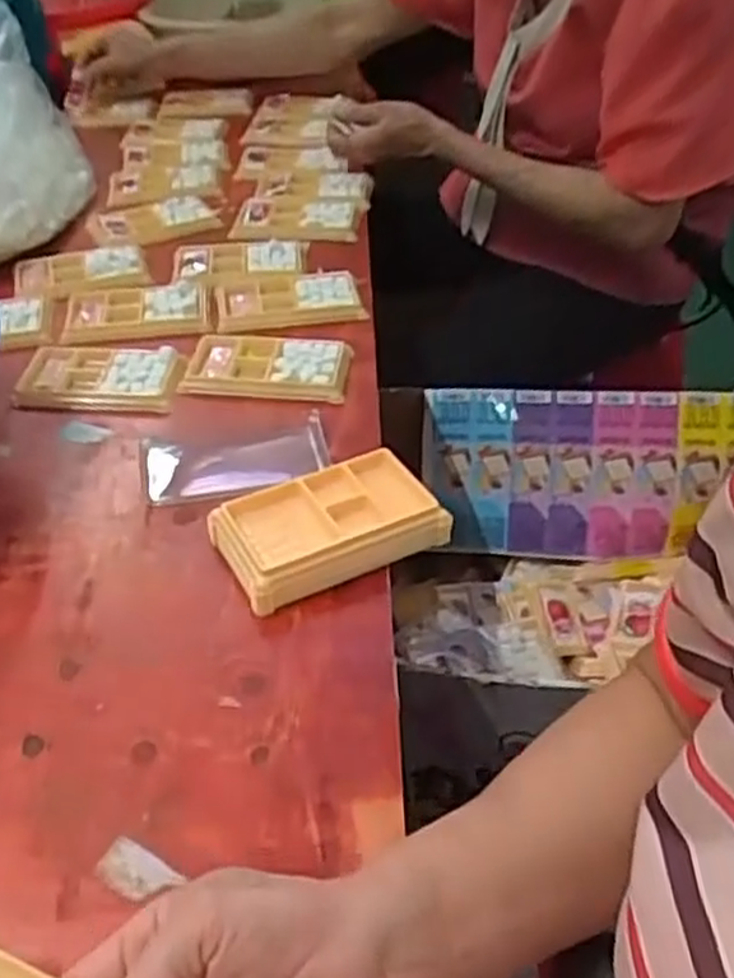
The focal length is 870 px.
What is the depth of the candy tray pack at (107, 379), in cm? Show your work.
Edge pixels: (18, 380), (177, 379)
Actual size ≈ 13.5 cm
Size in the image = sqrt((177 - 18)^2 + (380 - 379)^2) = 159 px
Depth = focal length * actual size / size in the image = 870 * 13.5 / 159 = 73.9 cm
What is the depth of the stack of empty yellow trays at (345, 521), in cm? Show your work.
Edge pixels: (228, 566), (425, 486)
Actual size ≈ 14.0 cm
Size in the image = sqrt((425 - 228)^2 + (566 - 486)^2) = 213 px
Depth = focal length * actual size / size in the image = 870 * 14.0 / 213 = 57.2 cm
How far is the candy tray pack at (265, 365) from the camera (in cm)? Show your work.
Edge pixels: (186, 363), (348, 372)
Actual size ≈ 13.6 cm
Size in the image = sqrt((348 - 186)^2 + (372 - 363)^2) = 162 px
Depth = focal length * actual size / size in the image = 870 * 13.6 / 162 = 73.0 cm
